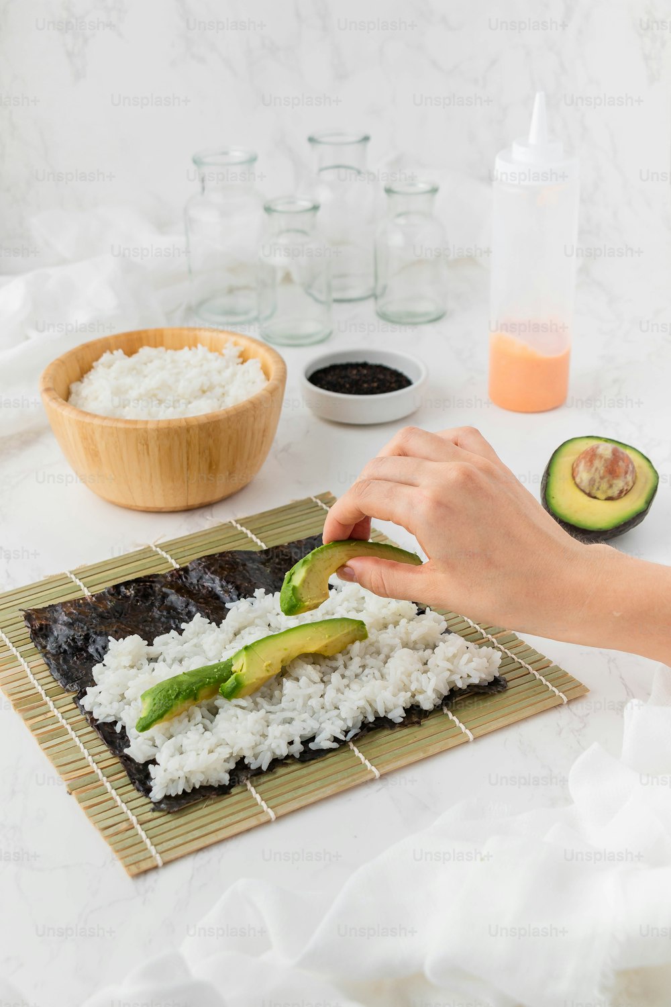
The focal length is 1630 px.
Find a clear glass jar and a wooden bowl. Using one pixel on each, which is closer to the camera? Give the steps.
Clear glass jar: pixel (225, 237), depth ≈ 126.5 cm
Wooden bowl: pixel (166, 443), depth ≈ 94.2 cm
Depths: 94.2 < 126.5
Answer: wooden bowl
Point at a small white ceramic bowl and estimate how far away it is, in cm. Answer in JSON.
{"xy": [365, 402], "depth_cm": 107.8}
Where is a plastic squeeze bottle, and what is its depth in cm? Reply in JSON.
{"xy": [531, 270], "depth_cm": 107.9}
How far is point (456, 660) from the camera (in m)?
0.831
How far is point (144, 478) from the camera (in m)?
0.961
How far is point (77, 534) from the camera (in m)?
0.976
